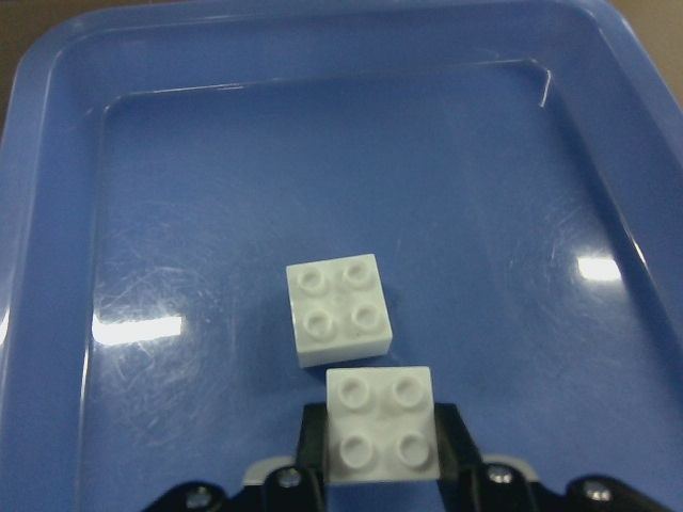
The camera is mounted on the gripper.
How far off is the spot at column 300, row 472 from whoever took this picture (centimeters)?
approx. 11.1 centimeters
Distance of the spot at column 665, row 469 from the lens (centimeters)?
approx. 16.3 centimeters
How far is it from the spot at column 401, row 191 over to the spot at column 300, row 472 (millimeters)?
approx. 130 millimeters
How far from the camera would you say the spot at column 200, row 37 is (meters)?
approx. 0.217 meters
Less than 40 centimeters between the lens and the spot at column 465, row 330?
yes
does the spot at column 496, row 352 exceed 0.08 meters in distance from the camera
yes
